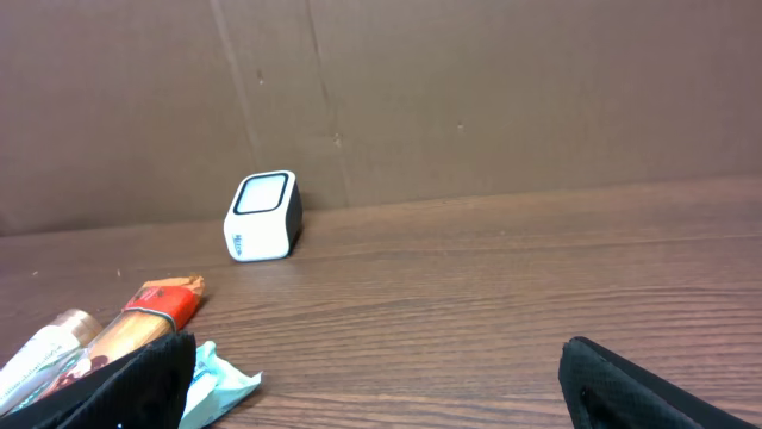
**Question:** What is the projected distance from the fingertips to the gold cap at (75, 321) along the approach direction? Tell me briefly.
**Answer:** Approx. 9.4 inches.

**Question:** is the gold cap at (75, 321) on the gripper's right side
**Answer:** No

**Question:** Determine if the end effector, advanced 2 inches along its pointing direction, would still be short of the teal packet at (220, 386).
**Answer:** Yes

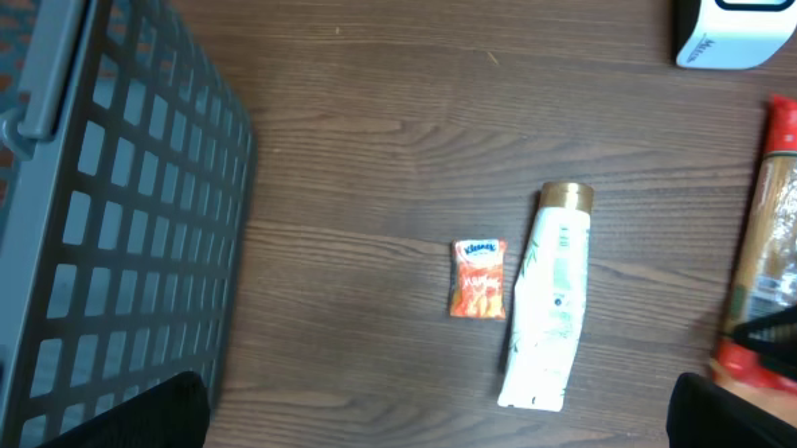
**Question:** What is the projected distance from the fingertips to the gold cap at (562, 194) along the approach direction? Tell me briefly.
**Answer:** Approx. 12.5 inches.

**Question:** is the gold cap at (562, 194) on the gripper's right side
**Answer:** Yes

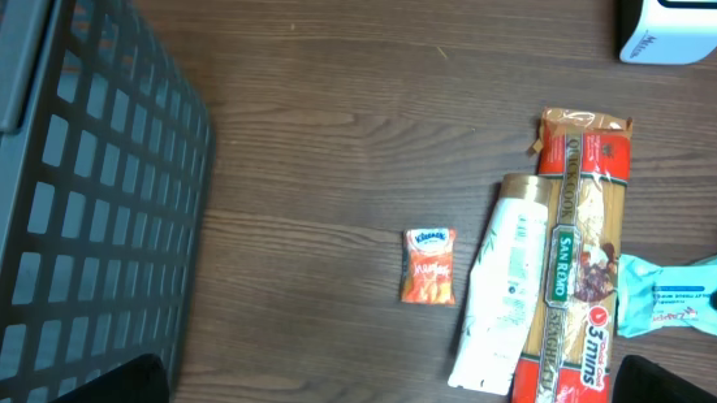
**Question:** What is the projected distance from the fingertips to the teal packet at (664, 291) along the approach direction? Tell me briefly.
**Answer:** Approx. 10.6 inches.

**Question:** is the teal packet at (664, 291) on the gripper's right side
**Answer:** Yes

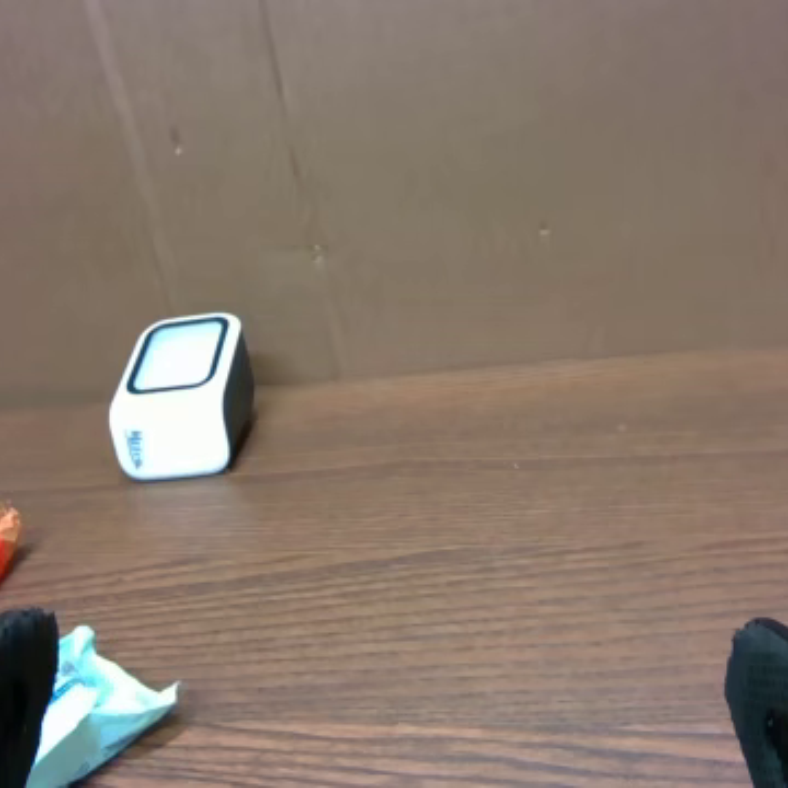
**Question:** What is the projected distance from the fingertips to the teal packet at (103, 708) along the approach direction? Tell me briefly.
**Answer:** Approx. 5.7 inches.

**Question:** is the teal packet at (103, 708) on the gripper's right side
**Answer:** No

